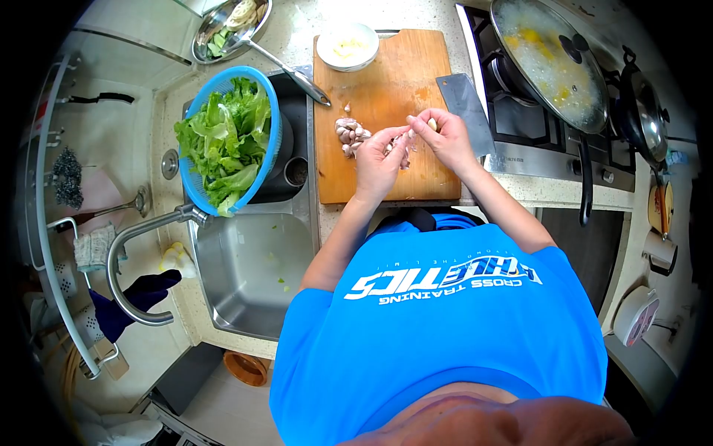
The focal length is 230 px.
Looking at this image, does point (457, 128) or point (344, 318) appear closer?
point (344, 318)

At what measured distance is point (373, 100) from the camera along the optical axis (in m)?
0.377

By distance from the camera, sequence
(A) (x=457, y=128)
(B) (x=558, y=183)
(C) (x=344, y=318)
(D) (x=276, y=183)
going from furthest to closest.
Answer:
(D) (x=276, y=183) > (B) (x=558, y=183) > (A) (x=457, y=128) > (C) (x=344, y=318)

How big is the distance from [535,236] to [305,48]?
56.8 centimetres

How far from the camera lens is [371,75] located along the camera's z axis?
365 millimetres

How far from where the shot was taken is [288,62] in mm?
384

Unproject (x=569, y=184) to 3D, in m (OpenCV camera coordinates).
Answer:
(0.539, -0.117, 0.392)

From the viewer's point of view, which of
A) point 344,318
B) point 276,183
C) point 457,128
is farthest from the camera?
point 276,183

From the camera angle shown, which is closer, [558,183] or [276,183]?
[558,183]

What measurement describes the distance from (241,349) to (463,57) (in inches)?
38.82

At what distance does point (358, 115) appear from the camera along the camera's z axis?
1.271 ft

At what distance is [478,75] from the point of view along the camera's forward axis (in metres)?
0.350

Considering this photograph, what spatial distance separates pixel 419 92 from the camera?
36.6 cm

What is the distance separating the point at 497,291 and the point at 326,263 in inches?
9.80

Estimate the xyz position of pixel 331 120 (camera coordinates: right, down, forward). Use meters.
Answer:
(-0.053, -0.207, 0.392)

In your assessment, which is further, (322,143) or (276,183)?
(276,183)

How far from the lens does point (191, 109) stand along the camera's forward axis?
375 millimetres

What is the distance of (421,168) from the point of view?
1.324 ft

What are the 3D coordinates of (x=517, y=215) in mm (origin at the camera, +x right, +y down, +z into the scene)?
(232, -22, 277)

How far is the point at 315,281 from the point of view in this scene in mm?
361

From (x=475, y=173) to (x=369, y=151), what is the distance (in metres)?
0.152

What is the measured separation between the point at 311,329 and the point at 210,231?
51.4 centimetres

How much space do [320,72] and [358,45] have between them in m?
0.094
